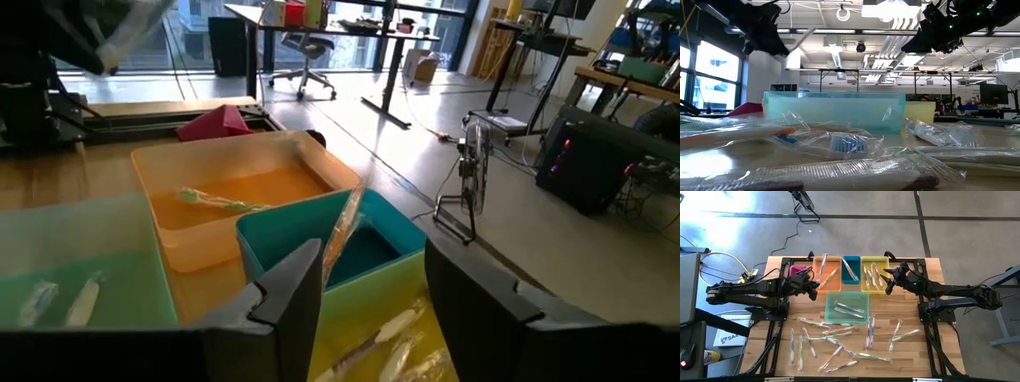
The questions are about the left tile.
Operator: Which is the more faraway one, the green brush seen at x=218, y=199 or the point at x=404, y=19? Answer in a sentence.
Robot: From the camera's viewpoint, the farther of the green brush seen at x=218, y=199 and the point at x=404, y=19 is the point at x=404, y=19.
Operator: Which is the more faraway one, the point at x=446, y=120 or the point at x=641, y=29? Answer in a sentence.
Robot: From the camera's viewpoint, the farther of the point at x=446, y=120 and the point at x=641, y=29 is the point at x=446, y=120.
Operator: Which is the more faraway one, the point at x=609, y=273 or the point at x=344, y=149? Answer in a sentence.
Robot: From the camera's viewpoint, the farther of the point at x=609, y=273 and the point at x=344, y=149 is the point at x=344, y=149.
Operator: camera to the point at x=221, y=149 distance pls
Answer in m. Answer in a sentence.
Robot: The estimated depth of the point at x=221, y=149 from the camera is 0.50 meters.
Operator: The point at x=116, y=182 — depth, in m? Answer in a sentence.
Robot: The distance from the camera to the point at x=116, y=182 is 0.48 meters.
